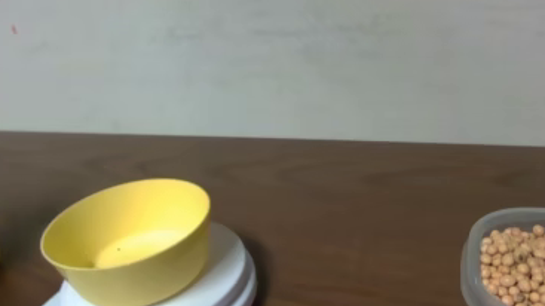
> The bowl at x=123, y=245 is how far from the camera? Answer in a sentence.
The bowl at x=123, y=245 is at a depth of 37.9 centimeters.
> The bowl at x=123, y=245 width? Answer in a sentence.
The physical width of the bowl at x=123, y=245 comes out to 9.9 centimeters.
